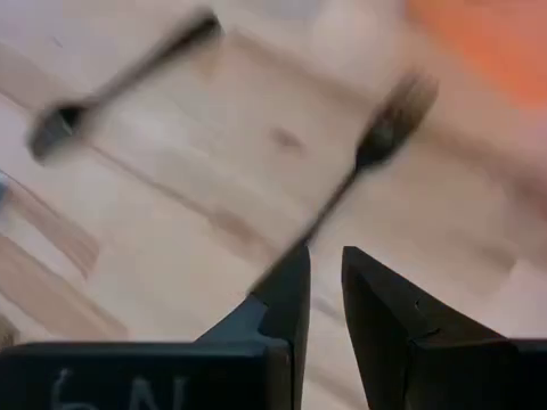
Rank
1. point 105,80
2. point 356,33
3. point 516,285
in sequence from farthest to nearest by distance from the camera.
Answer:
point 105,80 → point 356,33 → point 516,285

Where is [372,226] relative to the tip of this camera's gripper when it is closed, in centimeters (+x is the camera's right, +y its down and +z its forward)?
(4.3, -0.4, 11.6)

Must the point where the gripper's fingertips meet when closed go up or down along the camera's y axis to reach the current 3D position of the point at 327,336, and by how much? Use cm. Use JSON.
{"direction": "down", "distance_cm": 6.6}

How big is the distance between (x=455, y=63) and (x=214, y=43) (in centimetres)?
15.4

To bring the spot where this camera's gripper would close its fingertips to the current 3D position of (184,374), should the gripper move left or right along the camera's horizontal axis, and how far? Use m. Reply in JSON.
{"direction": "left", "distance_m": 0.026}

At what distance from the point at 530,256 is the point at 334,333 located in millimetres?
123

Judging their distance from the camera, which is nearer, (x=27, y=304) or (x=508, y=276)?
(x=508, y=276)

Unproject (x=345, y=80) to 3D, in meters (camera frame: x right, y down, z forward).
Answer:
(0.045, -0.078, 0.227)

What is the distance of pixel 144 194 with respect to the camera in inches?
10.56

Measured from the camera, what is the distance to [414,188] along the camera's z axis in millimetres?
217

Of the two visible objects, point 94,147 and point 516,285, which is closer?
point 516,285

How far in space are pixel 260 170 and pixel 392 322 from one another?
0.604 ft

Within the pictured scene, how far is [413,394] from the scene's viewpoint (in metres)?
0.06

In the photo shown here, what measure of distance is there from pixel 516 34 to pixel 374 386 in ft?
0.71

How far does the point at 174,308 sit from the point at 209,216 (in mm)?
69

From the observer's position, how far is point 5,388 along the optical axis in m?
0.04

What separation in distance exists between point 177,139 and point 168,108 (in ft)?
0.07

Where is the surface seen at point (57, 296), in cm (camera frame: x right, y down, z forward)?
(-16.3, 6.9, 29.0)

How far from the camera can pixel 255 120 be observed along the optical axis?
244mm

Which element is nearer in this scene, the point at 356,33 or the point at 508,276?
the point at 508,276

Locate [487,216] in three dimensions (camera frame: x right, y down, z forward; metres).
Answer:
(0.124, 0.007, 0.206)

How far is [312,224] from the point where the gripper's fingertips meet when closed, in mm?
126

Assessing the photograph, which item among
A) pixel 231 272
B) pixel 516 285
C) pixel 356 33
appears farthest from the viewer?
pixel 231 272

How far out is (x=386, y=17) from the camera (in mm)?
220

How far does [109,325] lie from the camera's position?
277 millimetres

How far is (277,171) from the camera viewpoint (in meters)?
0.24

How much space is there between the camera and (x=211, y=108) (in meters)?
0.25
